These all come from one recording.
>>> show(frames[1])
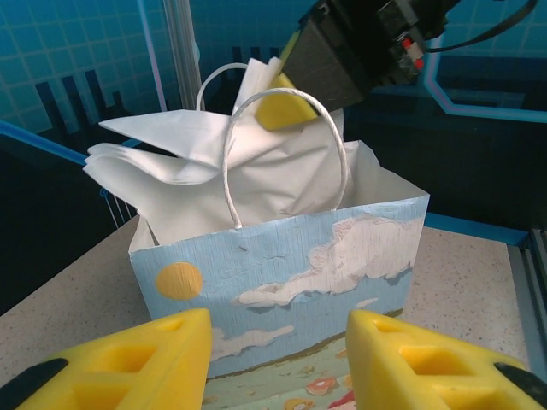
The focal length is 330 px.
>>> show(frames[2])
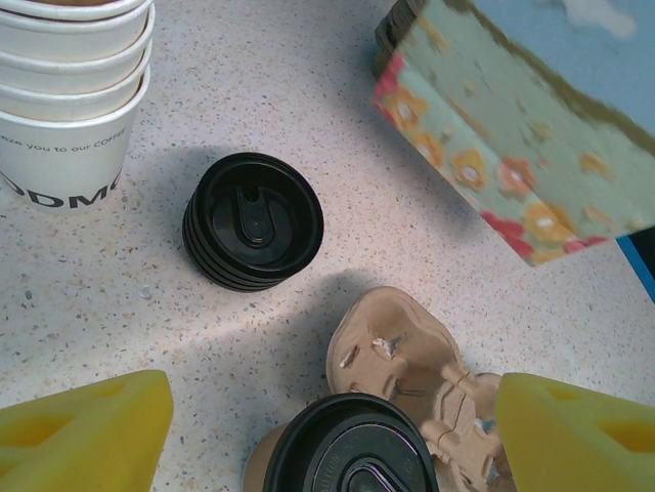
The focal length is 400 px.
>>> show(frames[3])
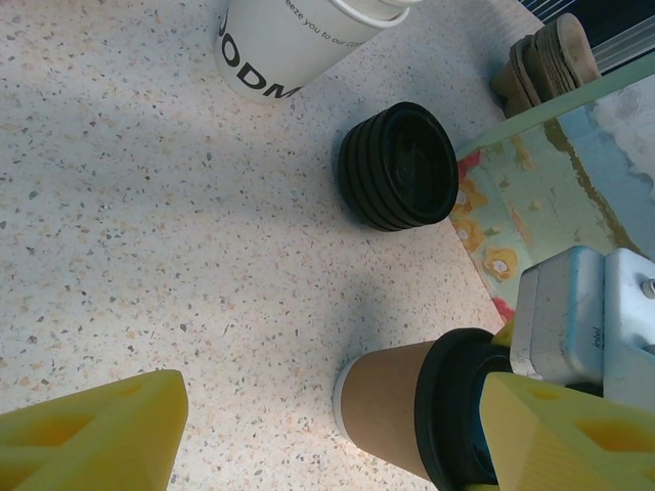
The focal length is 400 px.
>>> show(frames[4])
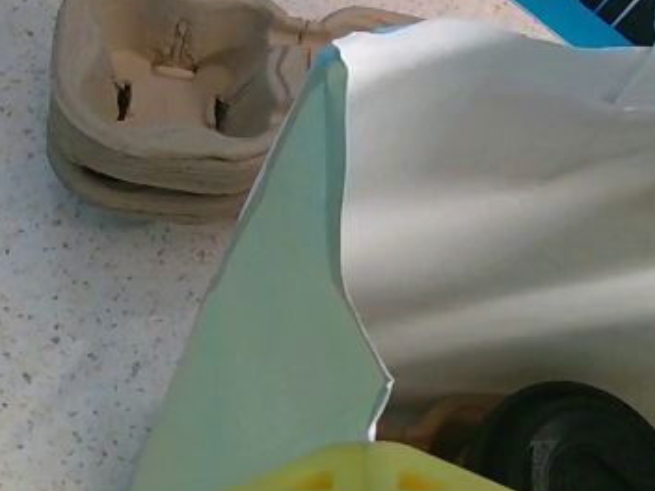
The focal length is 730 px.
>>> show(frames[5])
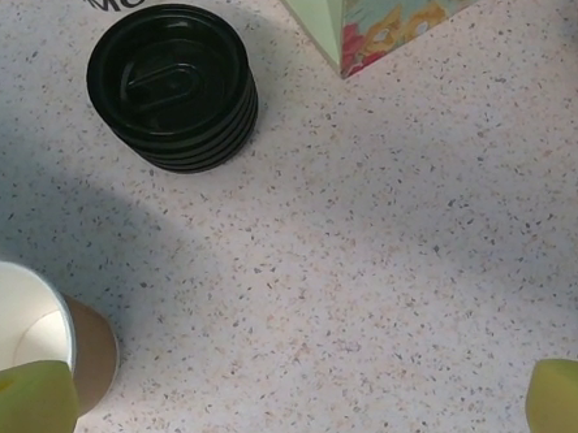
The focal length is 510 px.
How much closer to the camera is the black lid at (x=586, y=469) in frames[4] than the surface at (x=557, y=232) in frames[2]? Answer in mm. 47
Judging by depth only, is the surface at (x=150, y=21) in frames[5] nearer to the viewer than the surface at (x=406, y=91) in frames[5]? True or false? true
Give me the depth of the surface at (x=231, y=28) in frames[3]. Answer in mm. 235
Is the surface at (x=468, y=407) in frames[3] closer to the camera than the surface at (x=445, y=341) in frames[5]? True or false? true
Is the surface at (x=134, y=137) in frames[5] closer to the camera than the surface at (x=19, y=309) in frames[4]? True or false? true
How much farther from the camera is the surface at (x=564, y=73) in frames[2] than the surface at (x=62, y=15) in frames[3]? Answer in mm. 56
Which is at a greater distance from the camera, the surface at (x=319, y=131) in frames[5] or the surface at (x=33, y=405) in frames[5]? surface at (x=319, y=131) in frames[5]
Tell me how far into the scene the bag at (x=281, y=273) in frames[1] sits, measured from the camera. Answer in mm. 236
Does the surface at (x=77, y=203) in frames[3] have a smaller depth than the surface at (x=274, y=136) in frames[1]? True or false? true
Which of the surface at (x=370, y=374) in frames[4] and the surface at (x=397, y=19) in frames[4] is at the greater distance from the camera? surface at (x=397, y=19) in frames[4]
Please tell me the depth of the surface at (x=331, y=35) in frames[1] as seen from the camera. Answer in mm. 200
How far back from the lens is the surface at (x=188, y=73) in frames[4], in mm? 356
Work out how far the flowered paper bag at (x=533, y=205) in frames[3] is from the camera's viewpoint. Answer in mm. 331
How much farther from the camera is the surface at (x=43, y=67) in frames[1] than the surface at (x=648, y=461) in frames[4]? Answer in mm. 213
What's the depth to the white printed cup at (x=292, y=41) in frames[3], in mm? 216
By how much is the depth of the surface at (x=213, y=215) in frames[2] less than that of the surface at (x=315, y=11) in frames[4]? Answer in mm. 219
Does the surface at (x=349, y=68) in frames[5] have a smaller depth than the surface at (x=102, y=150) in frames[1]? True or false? false
